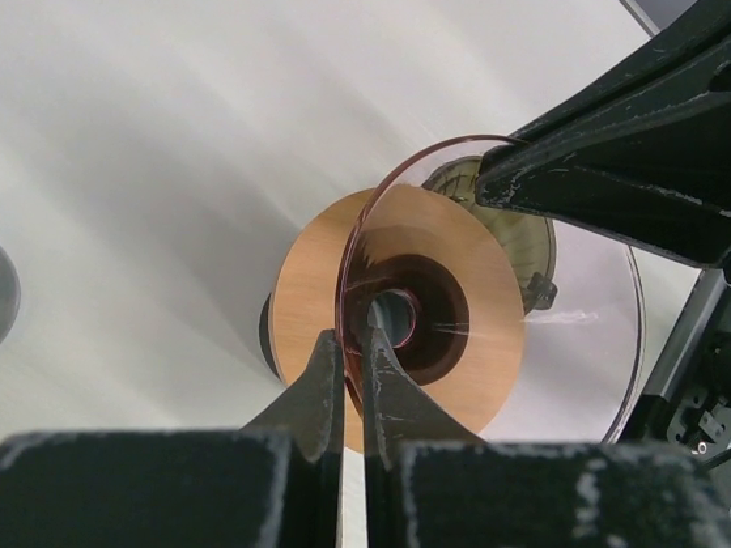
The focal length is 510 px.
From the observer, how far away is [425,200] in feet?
0.67

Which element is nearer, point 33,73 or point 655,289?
point 33,73

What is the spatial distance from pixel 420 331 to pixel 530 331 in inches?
1.85

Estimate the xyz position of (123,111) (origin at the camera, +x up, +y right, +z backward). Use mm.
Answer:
(99, -149, -312)

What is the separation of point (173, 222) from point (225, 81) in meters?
0.10

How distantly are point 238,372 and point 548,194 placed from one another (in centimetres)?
22.8

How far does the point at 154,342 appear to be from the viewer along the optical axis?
30.5 centimetres

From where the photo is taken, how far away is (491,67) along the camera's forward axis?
41.4 cm

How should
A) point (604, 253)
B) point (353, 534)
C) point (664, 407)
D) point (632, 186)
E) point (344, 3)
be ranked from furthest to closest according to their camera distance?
point (664, 407)
point (344, 3)
point (604, 253)
point (632, 186)
point (353, 534)

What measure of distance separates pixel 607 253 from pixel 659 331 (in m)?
0.30

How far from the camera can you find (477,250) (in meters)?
0.22

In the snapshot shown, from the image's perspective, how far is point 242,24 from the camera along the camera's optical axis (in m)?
0.34

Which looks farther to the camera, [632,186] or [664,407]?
[664,407]

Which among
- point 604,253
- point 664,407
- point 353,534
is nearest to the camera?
point 353,534

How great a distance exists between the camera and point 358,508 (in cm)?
9.6

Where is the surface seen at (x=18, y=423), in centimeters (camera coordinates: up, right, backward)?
(-8.2, -19.0, -27.6)

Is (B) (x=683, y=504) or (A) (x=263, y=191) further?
(A) (x=263, y=191)

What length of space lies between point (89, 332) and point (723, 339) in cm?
50.9

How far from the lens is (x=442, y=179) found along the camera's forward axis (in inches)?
7.75

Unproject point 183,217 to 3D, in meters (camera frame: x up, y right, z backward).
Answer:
(0.035, -0.113, -0.318)

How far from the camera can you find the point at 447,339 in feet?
0.73

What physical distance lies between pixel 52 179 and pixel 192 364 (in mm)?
135

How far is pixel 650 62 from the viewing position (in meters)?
0.14
